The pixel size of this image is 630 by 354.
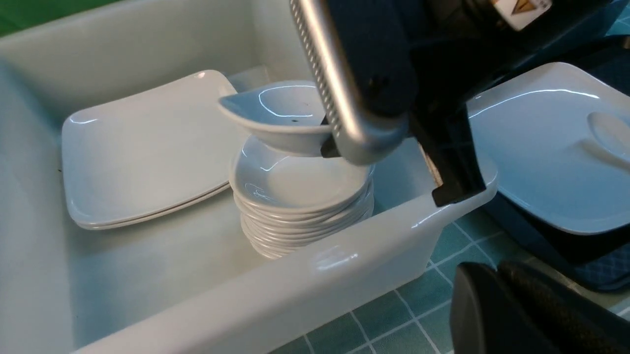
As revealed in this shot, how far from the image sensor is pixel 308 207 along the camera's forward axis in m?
0.37

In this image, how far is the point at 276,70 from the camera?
688 millimetres

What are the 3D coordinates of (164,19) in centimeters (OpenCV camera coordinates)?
(-21.3, -22.8, 62.4)

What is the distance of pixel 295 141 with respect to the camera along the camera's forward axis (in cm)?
29.6

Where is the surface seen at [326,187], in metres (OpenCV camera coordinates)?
(0.009, 0.004, 0.403)

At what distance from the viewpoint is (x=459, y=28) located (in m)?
0.20

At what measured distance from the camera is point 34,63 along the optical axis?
58.9 cm

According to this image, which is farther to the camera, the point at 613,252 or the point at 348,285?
the point at 613,252

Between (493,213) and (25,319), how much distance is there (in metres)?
0.43

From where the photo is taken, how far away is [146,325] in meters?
0.27

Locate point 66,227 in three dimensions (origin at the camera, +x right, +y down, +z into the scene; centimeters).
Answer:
(-28.8, 5.2, 51.4)

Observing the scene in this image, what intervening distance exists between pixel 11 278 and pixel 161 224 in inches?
6.42

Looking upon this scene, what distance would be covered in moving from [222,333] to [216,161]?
0.997 feet

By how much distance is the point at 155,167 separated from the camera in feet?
1.79

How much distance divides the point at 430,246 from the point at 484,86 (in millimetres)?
201

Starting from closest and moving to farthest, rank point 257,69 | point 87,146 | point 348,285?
1. point 348,285
2. point 87,146
3. point 257,69

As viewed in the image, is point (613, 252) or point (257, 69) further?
point (257, 69)

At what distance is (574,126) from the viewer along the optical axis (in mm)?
544

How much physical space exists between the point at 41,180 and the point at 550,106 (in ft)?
2.06

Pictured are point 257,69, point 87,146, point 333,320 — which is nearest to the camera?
point 333,320

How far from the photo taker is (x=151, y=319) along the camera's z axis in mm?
272

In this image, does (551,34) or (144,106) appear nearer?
(551,34)

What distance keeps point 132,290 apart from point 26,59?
1.166 feet
